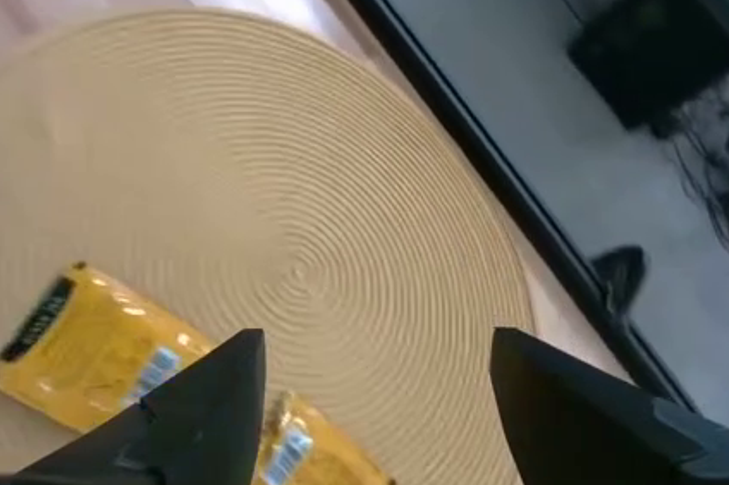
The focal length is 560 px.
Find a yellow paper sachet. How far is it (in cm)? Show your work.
Location: (97, 346)
Endpoints: (61, 422), (138, 296)
Size in the image = sqrt((138 - 61)^2 + (422 - 296)^2) = 148 px
True size: about 6.3 cm
Depth = focal length * true size / size in the image = 560 * 6.3 / 148 = 23.8 cm
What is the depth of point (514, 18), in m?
2.358
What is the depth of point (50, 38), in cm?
29.9
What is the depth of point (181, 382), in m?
0.080
